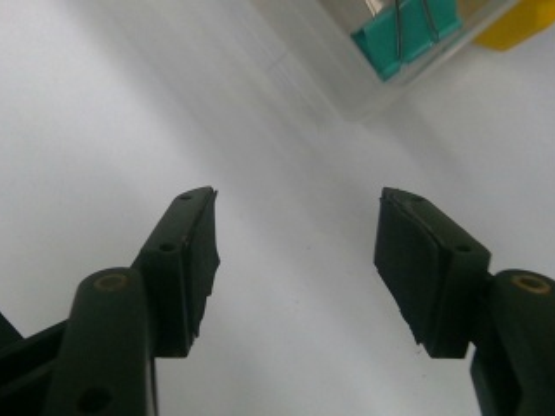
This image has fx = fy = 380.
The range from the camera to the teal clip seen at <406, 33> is 16.1 centimeters.
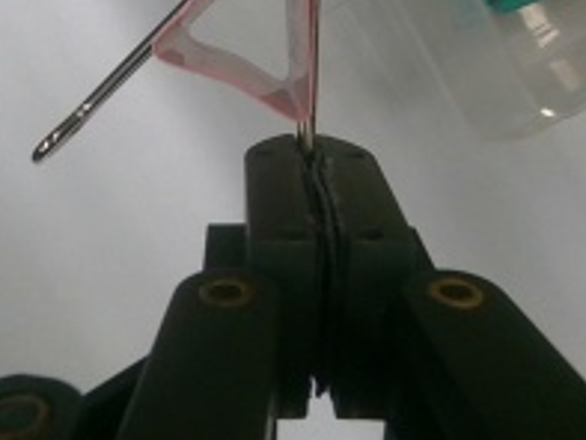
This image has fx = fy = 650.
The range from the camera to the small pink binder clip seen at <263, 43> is 22.6 centimeters.
